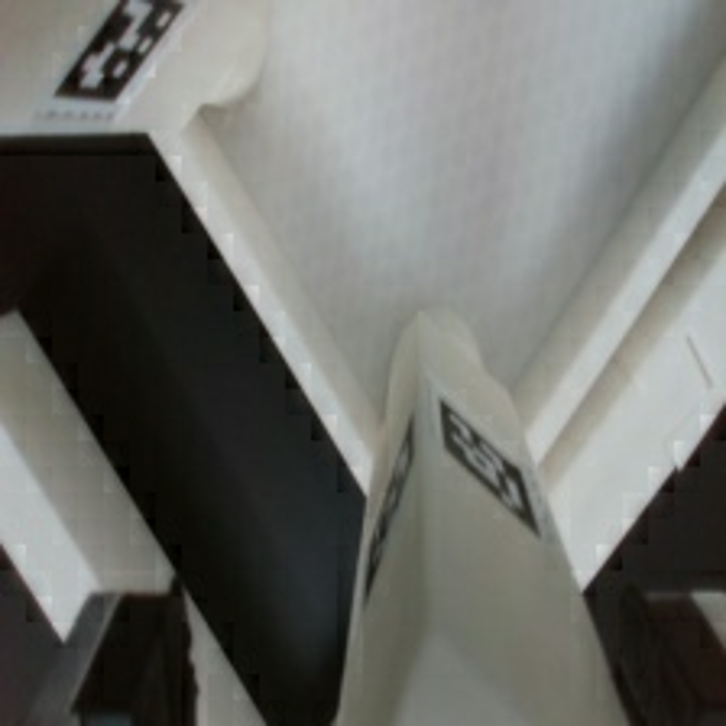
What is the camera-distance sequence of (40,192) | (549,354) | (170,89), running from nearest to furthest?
(170,89), (549,354), (40,192)

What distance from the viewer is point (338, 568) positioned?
0.20 metres

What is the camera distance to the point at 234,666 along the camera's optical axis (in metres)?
0.21

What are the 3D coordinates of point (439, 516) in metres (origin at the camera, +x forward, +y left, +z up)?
(0.074, -0.010, -0.013)

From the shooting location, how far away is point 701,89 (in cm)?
16.2

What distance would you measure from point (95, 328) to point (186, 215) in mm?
45

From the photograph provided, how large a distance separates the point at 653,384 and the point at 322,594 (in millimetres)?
123

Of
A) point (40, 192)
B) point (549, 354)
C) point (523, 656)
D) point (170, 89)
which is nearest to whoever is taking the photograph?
point (523, 656)

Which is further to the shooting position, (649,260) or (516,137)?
(516,137)

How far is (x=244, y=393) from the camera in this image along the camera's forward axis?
0.633 ft

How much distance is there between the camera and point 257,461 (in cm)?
19.6

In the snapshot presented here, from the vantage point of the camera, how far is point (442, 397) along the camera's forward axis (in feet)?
0.37

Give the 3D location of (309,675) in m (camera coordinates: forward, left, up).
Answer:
(0.206, 0.024, -0.072)

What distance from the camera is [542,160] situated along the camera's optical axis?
16.9 centimetres

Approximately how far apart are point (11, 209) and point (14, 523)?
6.7 centimetres

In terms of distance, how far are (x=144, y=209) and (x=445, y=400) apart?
5.05 inches

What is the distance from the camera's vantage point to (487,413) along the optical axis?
0.411 feet

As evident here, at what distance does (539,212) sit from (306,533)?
108mm

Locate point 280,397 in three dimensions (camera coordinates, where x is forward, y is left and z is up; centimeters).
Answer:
(19.2, 3.3, -0.8)

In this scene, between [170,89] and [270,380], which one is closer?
[170,89]

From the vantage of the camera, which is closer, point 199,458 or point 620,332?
point 620,332

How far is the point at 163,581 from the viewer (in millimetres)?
197

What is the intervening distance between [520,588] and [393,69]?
12.1 cm
